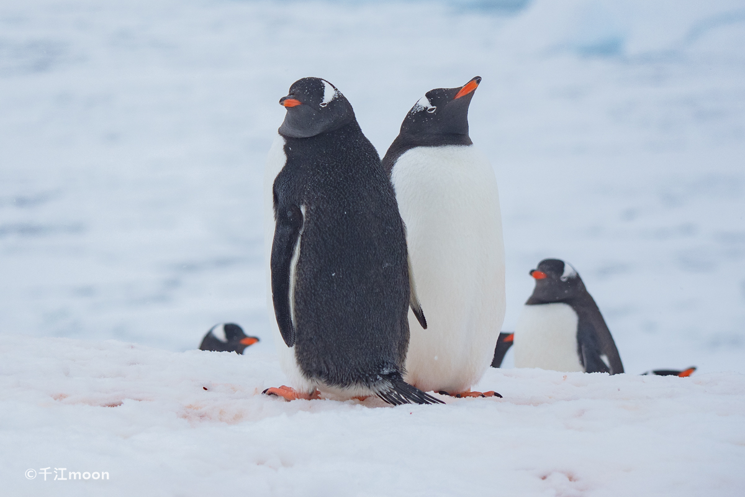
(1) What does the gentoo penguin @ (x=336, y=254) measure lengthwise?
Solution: Judging from the image, the gentoo penguin @ (x=336, y=254) is about 0.69 m long.
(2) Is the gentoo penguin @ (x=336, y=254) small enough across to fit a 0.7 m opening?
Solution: Yes.
